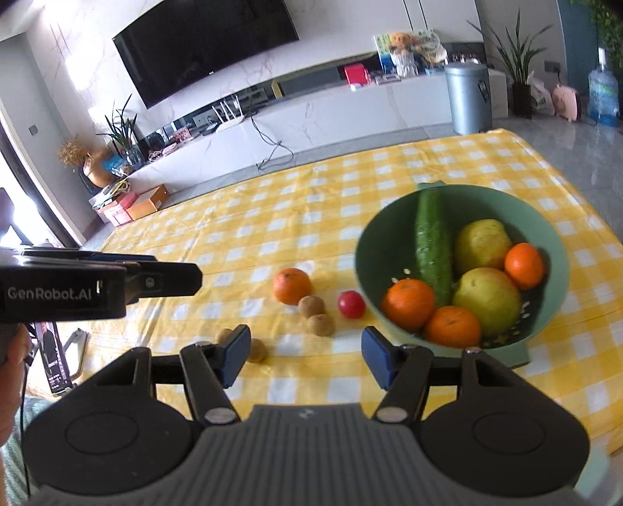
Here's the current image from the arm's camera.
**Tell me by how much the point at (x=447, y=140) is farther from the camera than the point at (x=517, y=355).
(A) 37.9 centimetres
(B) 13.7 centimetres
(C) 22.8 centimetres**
A

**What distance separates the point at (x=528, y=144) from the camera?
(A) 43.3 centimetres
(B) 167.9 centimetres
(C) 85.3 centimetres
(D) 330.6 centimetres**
A

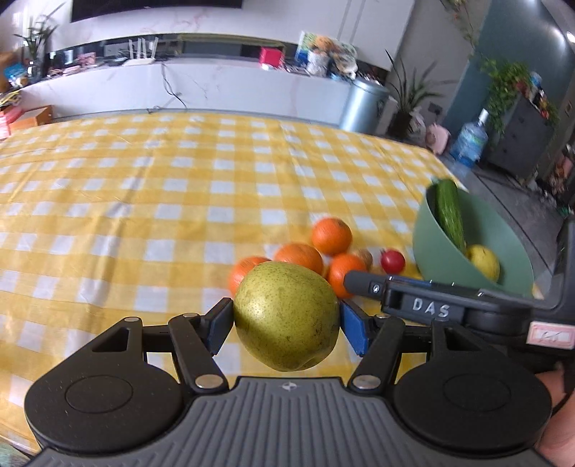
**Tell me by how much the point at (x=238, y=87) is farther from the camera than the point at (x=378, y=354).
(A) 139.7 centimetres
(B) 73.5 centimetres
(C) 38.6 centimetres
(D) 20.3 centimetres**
A

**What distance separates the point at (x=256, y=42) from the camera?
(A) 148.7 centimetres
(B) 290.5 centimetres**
A

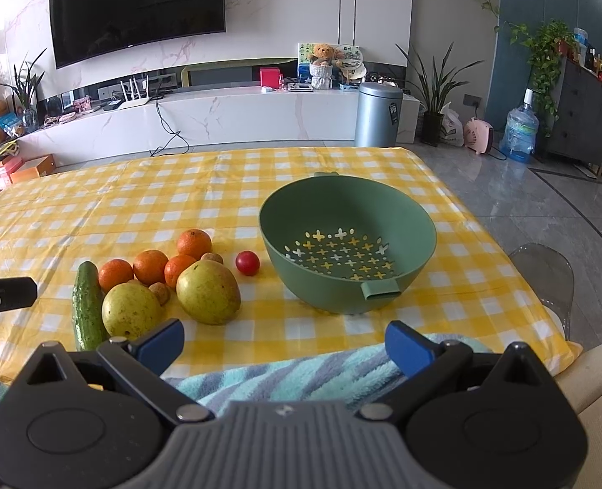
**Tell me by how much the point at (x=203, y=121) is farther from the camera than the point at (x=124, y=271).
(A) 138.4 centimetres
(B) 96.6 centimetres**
A

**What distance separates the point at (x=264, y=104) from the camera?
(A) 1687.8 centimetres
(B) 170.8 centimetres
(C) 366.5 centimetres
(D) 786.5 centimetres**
B

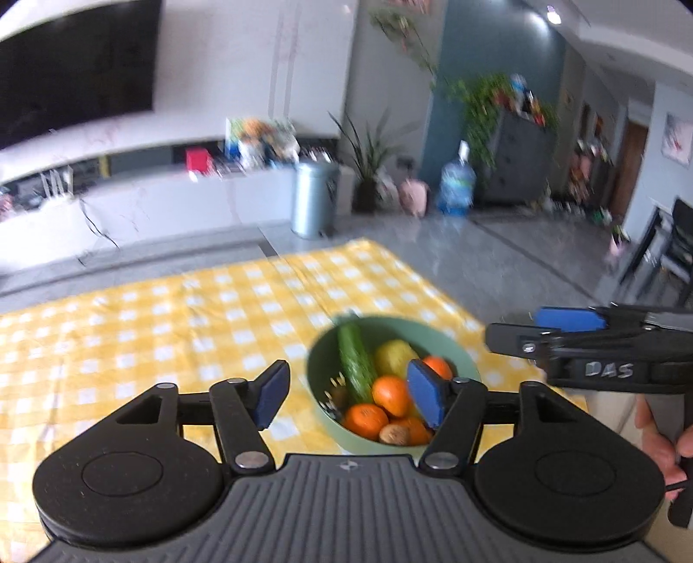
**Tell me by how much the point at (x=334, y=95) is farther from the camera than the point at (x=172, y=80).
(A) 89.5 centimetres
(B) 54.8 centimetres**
B

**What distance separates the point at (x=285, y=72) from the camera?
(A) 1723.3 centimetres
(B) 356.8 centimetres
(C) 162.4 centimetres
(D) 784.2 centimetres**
C

